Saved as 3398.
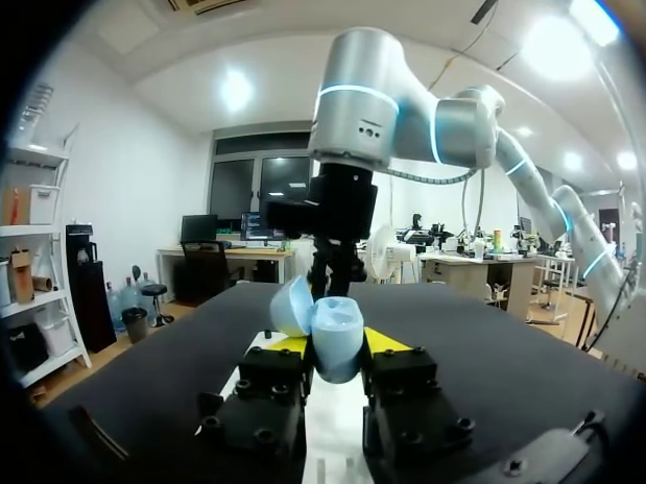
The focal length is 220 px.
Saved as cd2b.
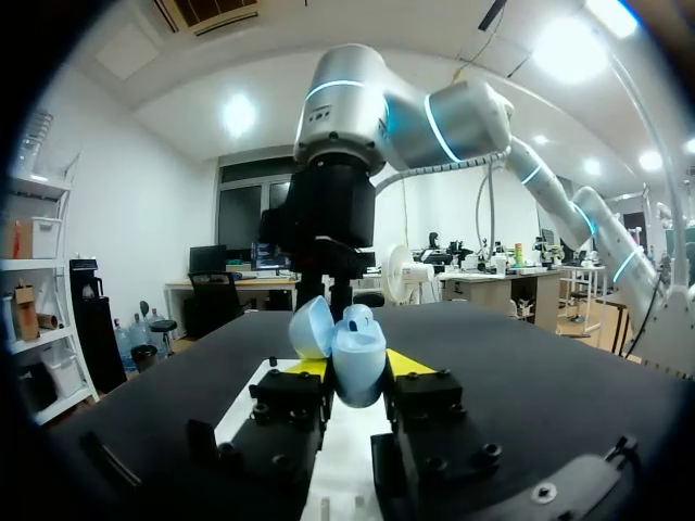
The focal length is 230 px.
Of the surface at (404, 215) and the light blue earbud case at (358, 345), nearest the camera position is the light blue earbud case at (358, 345).
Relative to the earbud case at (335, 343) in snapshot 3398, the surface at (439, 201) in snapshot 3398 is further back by 2.38 metres.
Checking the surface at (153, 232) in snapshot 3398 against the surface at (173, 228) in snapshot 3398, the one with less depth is the surface at (153, 232) in snapshot 3398.
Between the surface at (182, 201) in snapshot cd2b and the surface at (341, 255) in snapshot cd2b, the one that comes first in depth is the surface at (341, 255) in snapshot cd2b.
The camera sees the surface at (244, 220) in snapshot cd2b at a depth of 2.72 metres.
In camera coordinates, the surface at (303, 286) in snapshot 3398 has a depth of 0.12 metres.
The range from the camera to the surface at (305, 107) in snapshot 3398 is 2.33 metres.
